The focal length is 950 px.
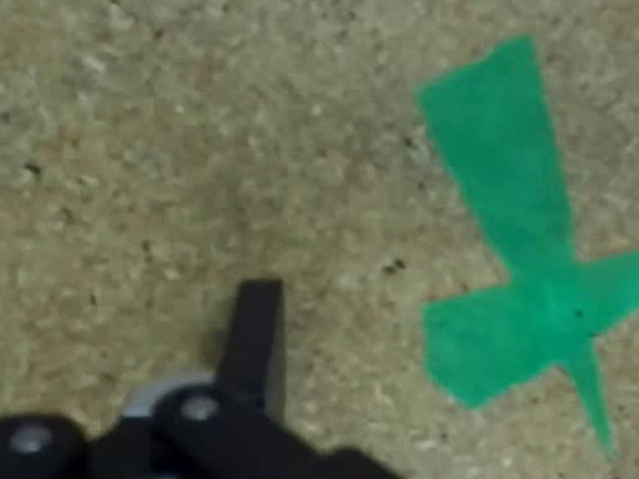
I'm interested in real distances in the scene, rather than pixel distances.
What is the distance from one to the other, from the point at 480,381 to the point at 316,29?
0.07 m

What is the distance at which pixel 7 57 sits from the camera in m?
0.15

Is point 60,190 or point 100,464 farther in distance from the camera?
point 60,190

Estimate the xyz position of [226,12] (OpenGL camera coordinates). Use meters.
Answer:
(-0.015, 0.037, -0.155)

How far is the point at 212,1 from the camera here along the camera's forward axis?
15.5 centimetres

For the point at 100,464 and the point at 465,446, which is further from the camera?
the point at 465,446

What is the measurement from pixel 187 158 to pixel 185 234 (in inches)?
0.49

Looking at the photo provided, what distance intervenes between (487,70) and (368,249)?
0.123 ft

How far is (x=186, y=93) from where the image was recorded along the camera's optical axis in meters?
0.15

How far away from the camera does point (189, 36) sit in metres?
0.15

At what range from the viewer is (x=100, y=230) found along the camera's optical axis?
0.15m

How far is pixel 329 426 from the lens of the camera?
164 millimetres

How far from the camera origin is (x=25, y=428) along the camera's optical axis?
11.0 centimetres

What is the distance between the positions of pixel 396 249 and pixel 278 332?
0.03 m

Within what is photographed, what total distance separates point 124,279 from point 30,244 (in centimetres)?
1.6

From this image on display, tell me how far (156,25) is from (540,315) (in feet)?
0.27

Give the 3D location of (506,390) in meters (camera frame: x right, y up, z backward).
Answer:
(0.033, -0.027, -0.168)

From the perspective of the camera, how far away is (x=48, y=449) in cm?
10.8

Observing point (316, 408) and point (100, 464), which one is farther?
point (316, 408)

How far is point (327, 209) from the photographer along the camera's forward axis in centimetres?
16.0

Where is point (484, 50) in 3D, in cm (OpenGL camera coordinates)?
(2.9, 3.3, -16.3)
